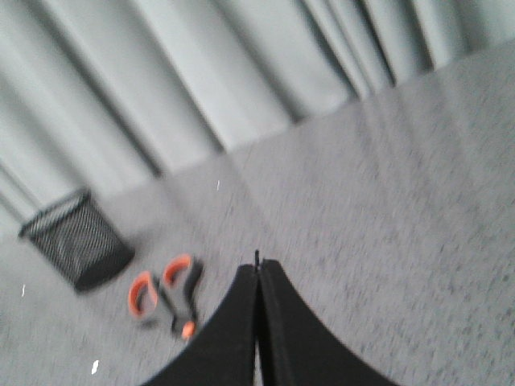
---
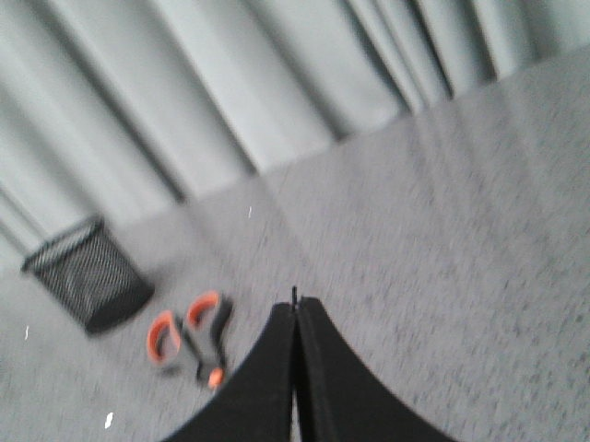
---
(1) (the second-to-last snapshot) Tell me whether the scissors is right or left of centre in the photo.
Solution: left
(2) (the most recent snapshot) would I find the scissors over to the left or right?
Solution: left
